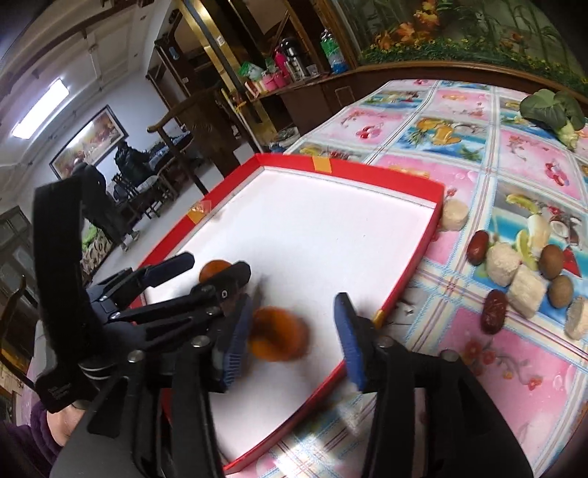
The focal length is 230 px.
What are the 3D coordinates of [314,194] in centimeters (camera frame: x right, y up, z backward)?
(2.4, 5.1, -23.8)

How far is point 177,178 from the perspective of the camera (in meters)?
3.428

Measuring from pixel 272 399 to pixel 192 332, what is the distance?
0.237 ft

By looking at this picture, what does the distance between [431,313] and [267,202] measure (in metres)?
0.206

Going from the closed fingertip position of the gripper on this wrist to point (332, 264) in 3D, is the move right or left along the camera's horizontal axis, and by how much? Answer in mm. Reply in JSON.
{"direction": "right", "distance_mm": 30}

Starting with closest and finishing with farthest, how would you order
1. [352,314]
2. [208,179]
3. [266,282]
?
[352,314] → [266,282] → [208,179]

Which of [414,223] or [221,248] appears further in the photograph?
[221,248]

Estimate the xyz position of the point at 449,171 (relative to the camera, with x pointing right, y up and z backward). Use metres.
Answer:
(0.165, 0.074, -0.185)

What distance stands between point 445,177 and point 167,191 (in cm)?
374.7

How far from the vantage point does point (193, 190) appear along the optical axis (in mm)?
3025

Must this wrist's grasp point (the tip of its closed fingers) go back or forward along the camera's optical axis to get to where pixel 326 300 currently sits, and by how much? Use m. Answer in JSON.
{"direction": "forward", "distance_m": 0.025}

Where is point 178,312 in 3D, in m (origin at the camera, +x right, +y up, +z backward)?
(-0.064, -0.039, -0.112)

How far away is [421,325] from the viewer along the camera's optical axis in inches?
4.56

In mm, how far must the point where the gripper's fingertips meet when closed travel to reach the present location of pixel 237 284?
41

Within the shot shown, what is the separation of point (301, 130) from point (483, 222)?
1.698 m

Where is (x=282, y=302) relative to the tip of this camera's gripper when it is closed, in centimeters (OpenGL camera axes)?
(-0.8, -0.9, -3.7)

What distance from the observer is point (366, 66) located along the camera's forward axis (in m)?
0.970

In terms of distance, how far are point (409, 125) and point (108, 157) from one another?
512.8 cm

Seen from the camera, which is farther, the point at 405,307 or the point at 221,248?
the point at 221,248

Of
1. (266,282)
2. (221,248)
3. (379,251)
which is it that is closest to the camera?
(379,251)

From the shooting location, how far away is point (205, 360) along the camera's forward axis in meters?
0.069

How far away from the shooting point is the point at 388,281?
0.473 ft

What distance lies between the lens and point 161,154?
291.2cm

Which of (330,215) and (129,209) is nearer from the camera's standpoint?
(330,215)

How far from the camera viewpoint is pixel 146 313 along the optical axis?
0.103 meters

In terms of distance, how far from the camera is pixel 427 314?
0.388 ft

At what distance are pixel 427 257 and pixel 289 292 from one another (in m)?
0.108
